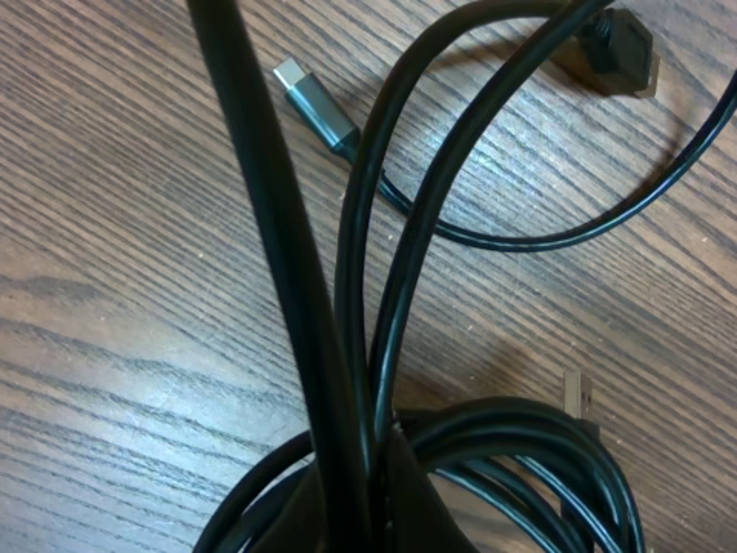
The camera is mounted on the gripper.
Question: How far from the spot at (264, 126) is the spot at (158, 36) (mm)? Don't use digits.
Answer: one hundred six millimetres

Question: distance camera the spot at (644, 80)
Answer in mm. Don't use digits.
Answer: one hundred forty-eight millimetres

Question: Range to the spot at (264, 126) (mm)? Don't use digits.
Answer: seventy-four millimetres

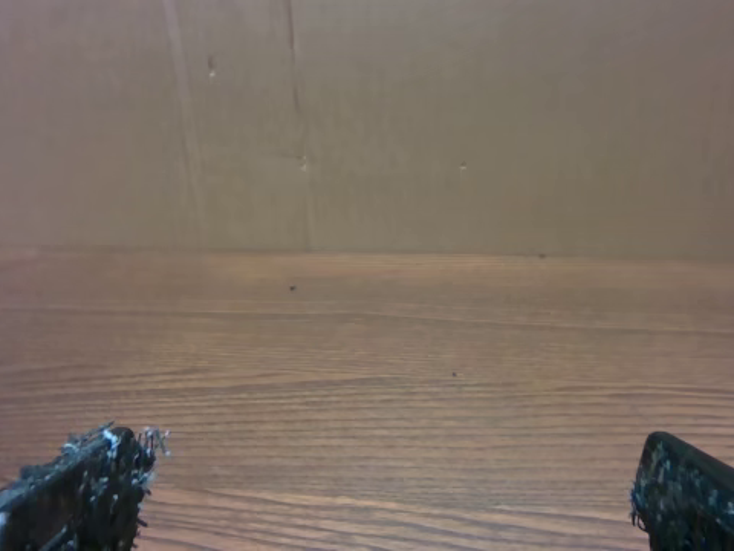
Question: How far from the spot at (421, 241) is the spot at (561, 224) (mm)? Don't use digits.
Answer: one hundred seventy-four millimetres

Question: distance camera the spot at (653, 32)
Answer in mm. Don't use digits.
Answer: four hundred ninety-three millimetres

Question: Range to the spot at (561, 224) (mm)? Don't use digits.
Answer: five hundred ninety-two millimetres

